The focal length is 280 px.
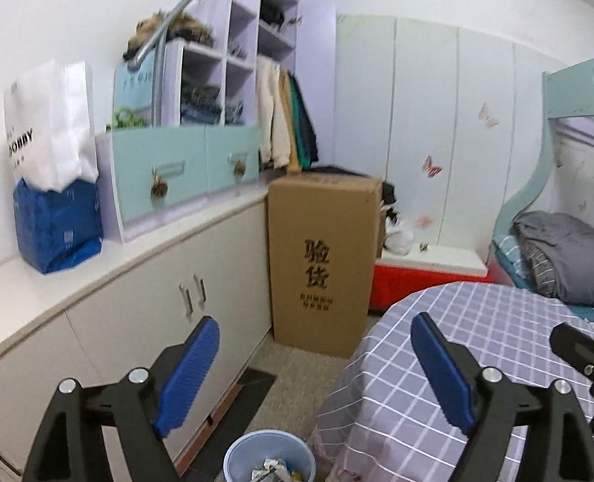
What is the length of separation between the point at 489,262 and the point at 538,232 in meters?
0.443

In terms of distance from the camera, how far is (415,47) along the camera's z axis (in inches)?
49.38

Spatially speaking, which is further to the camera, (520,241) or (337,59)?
(337,59)

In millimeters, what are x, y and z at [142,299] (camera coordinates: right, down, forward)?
(-374, 139, 585)

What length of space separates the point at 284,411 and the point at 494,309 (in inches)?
35.17

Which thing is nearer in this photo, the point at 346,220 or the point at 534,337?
the point at 534,337

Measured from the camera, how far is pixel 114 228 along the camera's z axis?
62.3cm

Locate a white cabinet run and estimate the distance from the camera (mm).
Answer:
(99,304), 463 mm

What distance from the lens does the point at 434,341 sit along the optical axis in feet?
0.285

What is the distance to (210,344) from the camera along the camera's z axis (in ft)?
0.348

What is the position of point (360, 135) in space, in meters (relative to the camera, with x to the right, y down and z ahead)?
(0.378, -0.639, 1.567)

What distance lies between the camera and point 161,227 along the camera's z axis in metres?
0.755

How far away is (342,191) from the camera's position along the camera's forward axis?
1.006m

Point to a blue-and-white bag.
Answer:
[54, 195]

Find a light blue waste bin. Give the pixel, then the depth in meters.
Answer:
(270, 468), 0.645 meters

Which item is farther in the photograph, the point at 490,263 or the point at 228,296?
the point at 490,263

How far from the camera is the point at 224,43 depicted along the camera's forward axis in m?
0.843

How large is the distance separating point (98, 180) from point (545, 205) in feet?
7.317

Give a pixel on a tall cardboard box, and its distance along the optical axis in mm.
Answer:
(323, 259), 1136 mm

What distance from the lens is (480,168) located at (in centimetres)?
137.3

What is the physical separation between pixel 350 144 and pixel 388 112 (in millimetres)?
312
